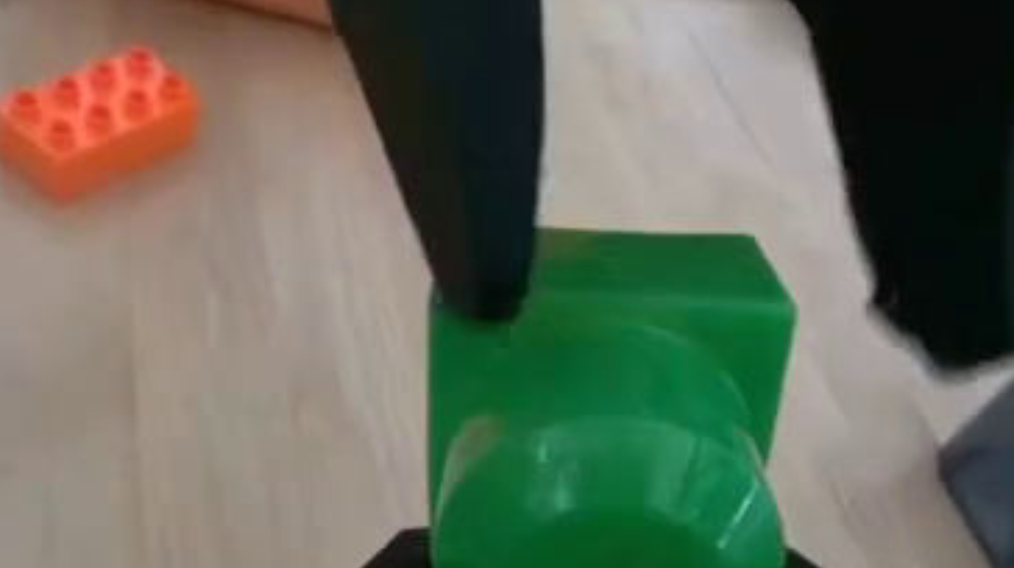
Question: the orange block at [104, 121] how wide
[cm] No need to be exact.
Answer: 4 cm

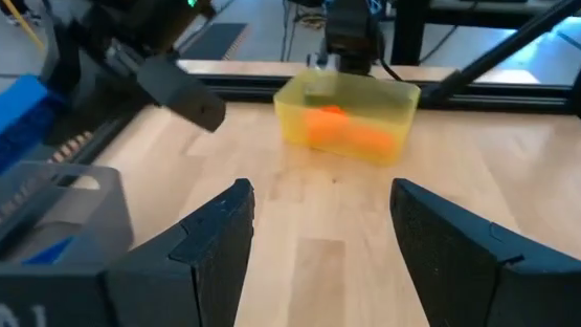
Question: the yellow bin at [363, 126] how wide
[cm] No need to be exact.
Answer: 19 cm

